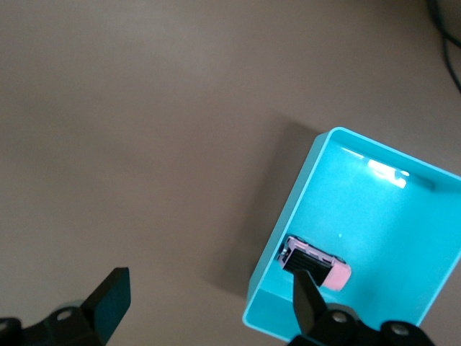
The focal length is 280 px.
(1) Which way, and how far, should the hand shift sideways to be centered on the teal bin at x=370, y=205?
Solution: 25 cm right.
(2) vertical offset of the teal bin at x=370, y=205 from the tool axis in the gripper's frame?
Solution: 3 cm down.
